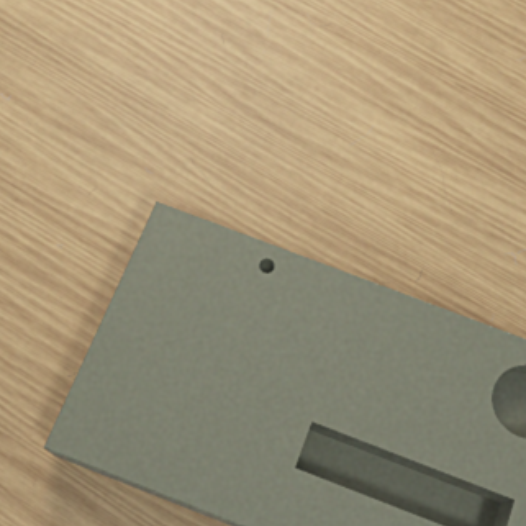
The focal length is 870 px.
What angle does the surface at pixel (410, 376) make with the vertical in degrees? 90
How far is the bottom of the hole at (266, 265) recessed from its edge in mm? 5
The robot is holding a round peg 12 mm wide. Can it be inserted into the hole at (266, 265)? no
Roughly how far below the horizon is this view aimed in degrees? 70
